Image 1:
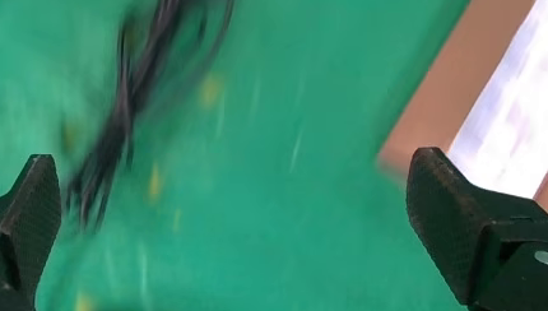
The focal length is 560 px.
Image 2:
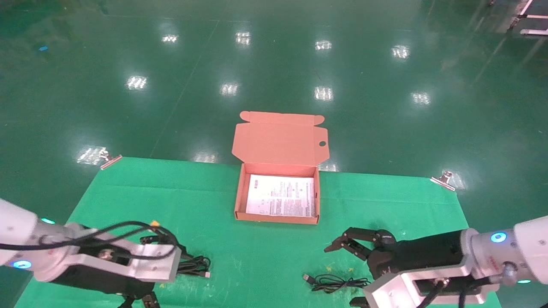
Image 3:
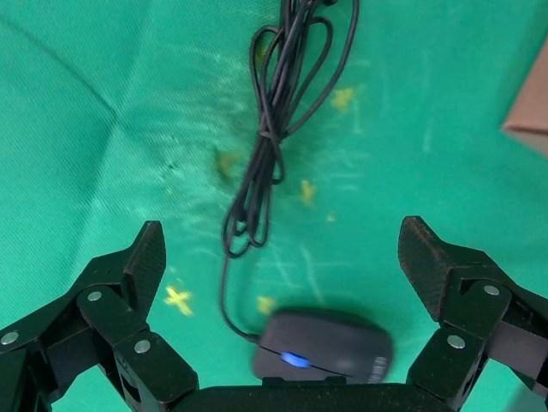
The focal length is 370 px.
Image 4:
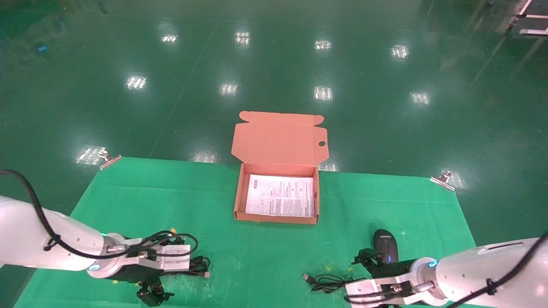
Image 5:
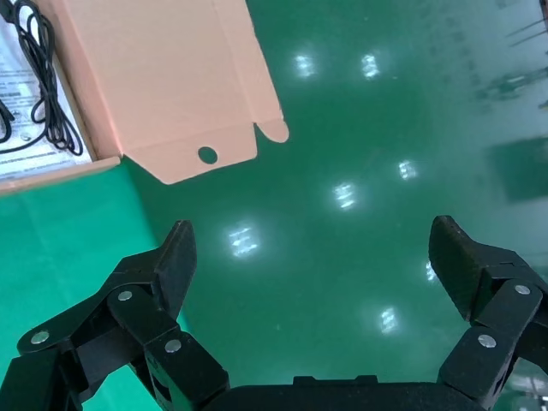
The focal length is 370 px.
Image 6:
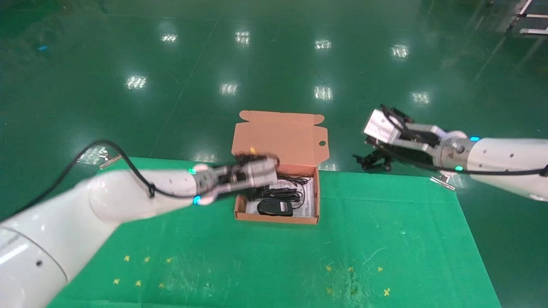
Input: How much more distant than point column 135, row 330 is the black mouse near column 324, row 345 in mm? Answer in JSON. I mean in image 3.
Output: {"answer_mm": 166}
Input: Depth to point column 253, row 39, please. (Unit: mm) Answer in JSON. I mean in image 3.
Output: {"answer_mm": 188}
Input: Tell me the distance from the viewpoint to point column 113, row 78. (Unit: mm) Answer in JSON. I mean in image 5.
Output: {"answer_mm": 359}
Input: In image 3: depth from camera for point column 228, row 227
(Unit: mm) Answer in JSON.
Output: {"answer_mm": 209}
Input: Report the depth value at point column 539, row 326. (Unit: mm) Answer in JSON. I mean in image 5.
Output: {"answer_mm": 93}
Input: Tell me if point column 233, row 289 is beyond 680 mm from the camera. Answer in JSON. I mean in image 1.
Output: {"answer": false}
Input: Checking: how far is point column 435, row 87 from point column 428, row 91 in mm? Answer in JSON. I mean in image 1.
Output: {"answer_mm": 5}
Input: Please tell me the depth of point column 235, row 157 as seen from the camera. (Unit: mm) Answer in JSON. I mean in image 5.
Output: {"answer_mm": 438}
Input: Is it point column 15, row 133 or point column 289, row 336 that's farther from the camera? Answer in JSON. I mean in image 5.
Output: {"answer": "point column 289, row 336"}
